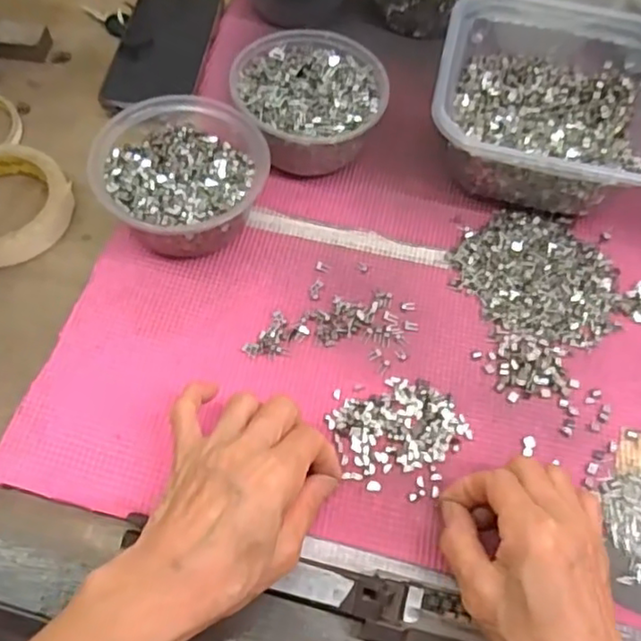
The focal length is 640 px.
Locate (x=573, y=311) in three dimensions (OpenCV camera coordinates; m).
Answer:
(0.176, -0.006, 0.442)

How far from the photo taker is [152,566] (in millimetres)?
294

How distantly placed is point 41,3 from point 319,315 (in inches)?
16.29

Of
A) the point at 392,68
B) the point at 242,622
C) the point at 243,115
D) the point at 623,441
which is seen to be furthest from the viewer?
the point at 392,68

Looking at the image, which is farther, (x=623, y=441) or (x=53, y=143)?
(x=53, y=143)

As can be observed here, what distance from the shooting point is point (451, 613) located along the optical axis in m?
0.340

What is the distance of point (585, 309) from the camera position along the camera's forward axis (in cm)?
44.5

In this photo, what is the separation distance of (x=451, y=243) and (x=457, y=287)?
3.9cm

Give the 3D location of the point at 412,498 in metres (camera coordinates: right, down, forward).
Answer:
(0.055, 0.106, 0.379)

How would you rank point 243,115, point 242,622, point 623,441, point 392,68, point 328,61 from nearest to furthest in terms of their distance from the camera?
1. point 242,622
2. point 623,441
3. point 243,115
4. point 328,61
5. point 392,68

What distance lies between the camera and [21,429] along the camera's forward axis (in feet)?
1.263

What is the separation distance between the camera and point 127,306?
433 mm

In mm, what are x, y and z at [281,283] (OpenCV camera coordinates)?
(-27, -26, 449)

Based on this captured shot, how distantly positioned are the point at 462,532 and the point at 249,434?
12.4cm

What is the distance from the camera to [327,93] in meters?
0.465

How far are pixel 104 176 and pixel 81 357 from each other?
0.119 m

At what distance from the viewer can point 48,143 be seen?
20.03 inches

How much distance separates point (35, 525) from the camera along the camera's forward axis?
1.217 feet

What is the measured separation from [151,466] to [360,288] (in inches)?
7.16

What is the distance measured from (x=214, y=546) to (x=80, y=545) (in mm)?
118

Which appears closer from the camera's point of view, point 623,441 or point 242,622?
point 242,622

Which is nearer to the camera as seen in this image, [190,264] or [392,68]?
[190,264]

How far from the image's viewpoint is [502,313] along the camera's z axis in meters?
0.439
